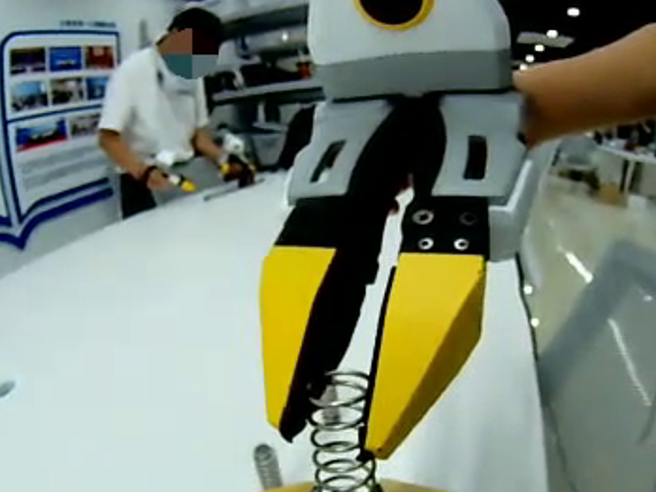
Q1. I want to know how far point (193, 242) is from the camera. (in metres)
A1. ~0.89 metres

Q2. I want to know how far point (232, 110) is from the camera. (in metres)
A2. ~3.24 metres

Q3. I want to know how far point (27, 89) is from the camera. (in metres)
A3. ~1.67 metres

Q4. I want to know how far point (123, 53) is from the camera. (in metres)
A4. ~2.30 metres

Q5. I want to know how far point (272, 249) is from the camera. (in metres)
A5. ~0.11 metres

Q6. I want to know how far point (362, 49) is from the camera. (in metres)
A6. ~0.14 metres

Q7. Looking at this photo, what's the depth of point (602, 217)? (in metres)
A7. ~3.40 metres

